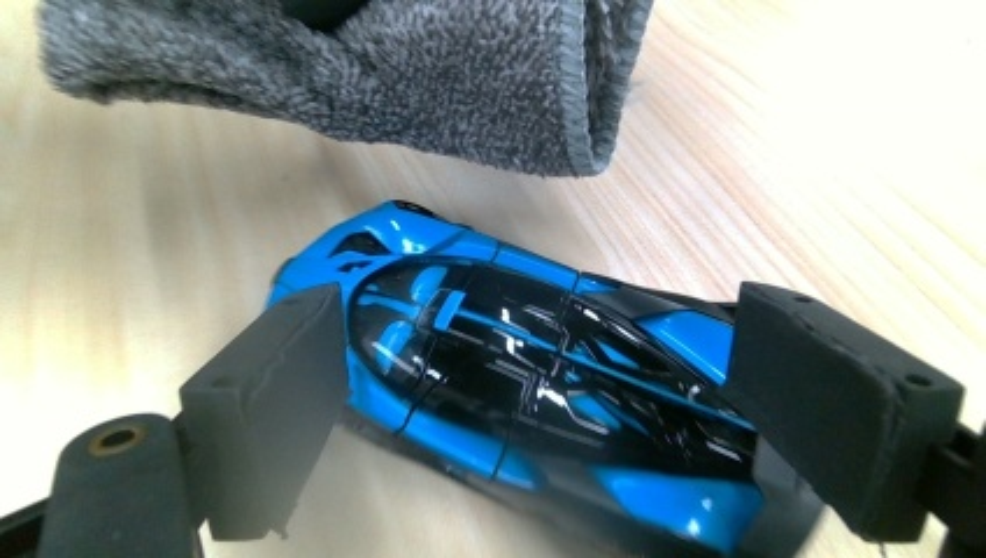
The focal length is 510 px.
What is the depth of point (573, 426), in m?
0.116
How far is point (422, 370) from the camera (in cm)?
12.6
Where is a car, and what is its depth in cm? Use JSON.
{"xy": [538, 370], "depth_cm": 12.2}
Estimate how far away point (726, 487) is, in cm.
10.2
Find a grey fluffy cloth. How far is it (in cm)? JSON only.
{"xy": [484, 82], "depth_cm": 11.6}
